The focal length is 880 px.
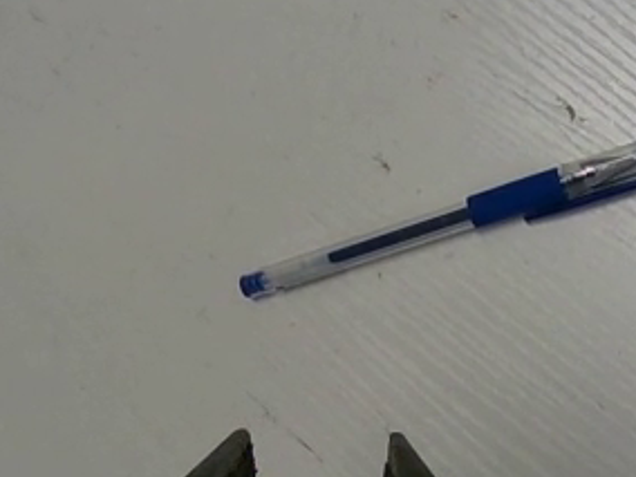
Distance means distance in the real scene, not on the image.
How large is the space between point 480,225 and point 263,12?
0.366 ft

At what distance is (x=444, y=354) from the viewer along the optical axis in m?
0.278

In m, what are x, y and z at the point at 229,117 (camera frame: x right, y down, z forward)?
(-0.031, -0.042, 0.322)

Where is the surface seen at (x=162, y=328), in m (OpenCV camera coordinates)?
(-0.057, 0.033, 0.324)

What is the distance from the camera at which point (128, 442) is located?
325 mm

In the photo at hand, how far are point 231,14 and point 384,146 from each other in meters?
0.078

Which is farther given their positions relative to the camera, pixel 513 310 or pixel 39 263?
pixel 39 263

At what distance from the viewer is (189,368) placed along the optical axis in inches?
12.48

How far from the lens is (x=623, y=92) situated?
265mm

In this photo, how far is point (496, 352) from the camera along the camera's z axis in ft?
0.890

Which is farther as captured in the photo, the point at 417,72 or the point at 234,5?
the point at 234,5

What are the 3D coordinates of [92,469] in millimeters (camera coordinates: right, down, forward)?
(-86, 88, 330)

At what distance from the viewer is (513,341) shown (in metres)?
0.269

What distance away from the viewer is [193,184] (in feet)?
1.067

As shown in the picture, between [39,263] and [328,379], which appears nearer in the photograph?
[328,379]

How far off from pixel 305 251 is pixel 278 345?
34 millimetres

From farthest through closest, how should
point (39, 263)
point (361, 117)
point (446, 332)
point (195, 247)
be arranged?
point (39, 263)
point (195, 247)
point (361, 117)
point (446, 332)

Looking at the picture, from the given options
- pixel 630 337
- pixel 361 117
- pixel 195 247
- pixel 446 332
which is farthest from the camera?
pixel 195 247

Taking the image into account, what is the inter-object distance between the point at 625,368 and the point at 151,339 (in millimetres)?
169

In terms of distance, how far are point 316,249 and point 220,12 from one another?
9.5 centimetres

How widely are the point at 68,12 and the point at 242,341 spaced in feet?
0.493

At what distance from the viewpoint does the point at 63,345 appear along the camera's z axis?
0.342 meters

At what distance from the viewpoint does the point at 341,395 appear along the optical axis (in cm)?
29.1
